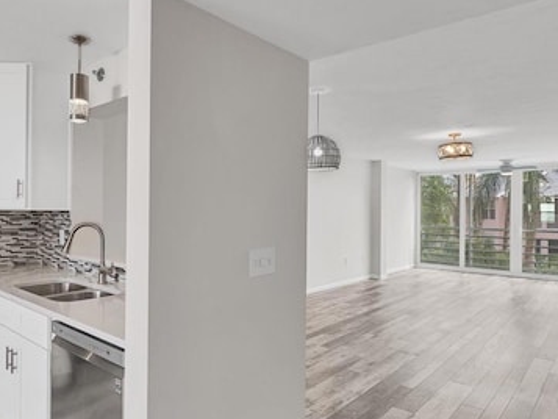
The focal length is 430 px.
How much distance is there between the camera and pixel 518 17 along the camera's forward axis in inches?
102

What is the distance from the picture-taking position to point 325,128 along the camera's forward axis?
5.65 metres

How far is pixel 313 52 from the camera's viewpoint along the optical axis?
217 centimetres

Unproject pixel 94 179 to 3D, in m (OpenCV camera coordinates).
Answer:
(-1.44, -0.24, 3.20)

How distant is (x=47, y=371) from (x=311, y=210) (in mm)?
5710

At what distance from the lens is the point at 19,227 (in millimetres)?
3489

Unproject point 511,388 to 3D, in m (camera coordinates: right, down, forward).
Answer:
(1.83, 1.44, 3.73)

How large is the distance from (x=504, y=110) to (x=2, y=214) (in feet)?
15.9

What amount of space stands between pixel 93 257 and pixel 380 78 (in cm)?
264

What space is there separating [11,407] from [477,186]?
10231 millimetres

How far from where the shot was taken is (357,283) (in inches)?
335

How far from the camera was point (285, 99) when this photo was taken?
2.12 meters

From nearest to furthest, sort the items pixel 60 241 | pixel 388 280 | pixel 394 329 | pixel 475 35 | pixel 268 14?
pixel 268 14, pixel 475 35, pixel 60 241, pixel 394 329, pixel 388 280

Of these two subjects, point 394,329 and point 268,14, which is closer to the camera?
point 268,14

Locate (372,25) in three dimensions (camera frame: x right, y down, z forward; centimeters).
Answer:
(38, -77, 191)

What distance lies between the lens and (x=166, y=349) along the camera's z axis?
1.51 metres

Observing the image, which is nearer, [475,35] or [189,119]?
[189,119]

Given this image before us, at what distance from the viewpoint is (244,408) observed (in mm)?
1859

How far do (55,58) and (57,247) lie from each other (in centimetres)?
150

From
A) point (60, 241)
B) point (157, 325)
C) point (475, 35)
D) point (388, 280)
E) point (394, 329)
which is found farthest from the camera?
point (388, 280)

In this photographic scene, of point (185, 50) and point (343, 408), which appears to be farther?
point (343, 408)

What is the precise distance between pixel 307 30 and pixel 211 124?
61 centimetres

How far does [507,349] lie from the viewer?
4.78 m
